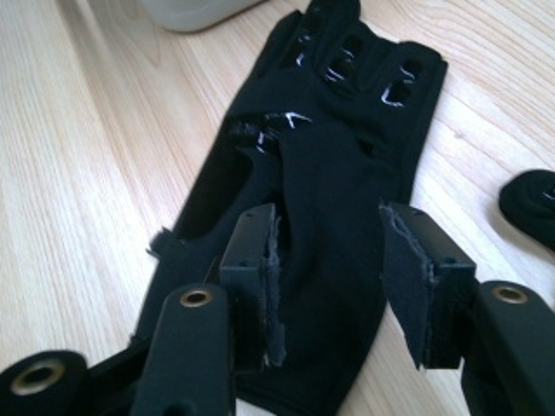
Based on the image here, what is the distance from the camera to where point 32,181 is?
20.7 cm

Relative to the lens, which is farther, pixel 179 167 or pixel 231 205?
pixel 179 167

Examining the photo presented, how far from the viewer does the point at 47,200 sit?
0.655ft

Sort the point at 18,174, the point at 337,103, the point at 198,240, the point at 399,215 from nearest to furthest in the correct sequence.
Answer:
1. the point at 399,215
2. the point at 198,240
3. the point at 337,103
4. the point at 18,174

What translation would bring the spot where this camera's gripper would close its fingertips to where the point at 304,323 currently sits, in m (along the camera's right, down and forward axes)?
(-0.006, 0.035, 0.024)

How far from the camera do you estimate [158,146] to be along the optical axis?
201 mm

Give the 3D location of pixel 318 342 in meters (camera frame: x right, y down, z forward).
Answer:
(0.015, 0.047, 0.132)

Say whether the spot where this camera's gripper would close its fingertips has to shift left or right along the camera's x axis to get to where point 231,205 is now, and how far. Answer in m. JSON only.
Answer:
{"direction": "left", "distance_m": 0.034}

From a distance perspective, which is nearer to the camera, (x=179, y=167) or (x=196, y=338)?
(x=196, y=338)

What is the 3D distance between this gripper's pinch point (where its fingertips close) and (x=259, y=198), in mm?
55

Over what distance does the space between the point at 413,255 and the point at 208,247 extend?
0.094 metres

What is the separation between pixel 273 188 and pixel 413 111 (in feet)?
0.241

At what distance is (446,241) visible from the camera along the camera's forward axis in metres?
0.077

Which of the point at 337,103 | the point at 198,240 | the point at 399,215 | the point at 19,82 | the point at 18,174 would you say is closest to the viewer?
the point at 399,215

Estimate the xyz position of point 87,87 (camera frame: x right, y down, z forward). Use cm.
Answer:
(-11.1, -7.1, 22.8)

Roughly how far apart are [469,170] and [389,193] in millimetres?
41

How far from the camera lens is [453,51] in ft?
0.632

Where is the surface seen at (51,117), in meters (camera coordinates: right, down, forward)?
(-0.130, -0.052, 0.223)

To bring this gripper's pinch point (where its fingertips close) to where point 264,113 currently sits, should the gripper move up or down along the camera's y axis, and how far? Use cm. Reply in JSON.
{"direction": "up", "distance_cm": 5.1}

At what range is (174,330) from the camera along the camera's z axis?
60 mm

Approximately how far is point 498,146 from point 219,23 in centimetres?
17.3

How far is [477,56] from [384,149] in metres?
0.082

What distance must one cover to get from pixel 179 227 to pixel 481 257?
0.125 metres

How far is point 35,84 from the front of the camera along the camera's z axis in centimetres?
23.7

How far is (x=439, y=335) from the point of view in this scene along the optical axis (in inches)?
2.82

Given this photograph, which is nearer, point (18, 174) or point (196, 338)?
point (196, 338)

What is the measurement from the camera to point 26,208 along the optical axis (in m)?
0.200
